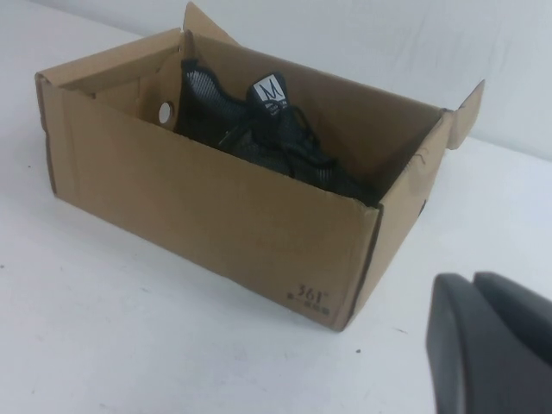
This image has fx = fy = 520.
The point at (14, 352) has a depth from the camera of 0.364 m.
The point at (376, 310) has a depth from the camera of 0.423 m.
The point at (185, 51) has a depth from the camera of 0.596 m.
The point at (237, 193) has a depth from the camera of 0.393 m.
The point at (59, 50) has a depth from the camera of 0.882 m.
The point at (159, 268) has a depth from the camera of 0.448 m.
